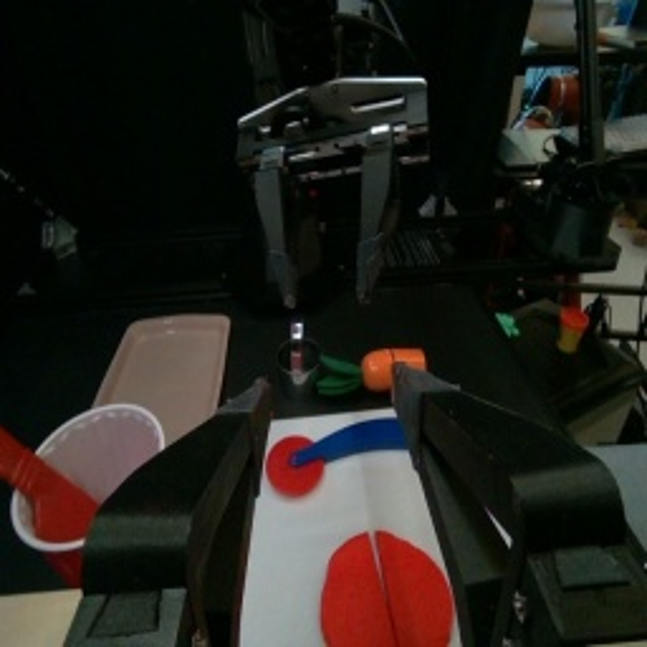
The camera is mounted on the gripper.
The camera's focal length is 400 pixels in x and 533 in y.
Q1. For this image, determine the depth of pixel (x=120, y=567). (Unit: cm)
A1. It's about 6.9 centimeters away.

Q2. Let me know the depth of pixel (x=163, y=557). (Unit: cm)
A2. About 6.9 centimeters.

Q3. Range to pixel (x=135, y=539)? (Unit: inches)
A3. About 2.7 inches.

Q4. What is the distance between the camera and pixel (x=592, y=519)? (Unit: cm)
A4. 7.2 centimeters.

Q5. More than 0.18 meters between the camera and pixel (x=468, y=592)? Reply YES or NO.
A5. NO

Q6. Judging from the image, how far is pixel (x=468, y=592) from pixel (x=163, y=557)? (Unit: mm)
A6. I'd say 75 millimeters.

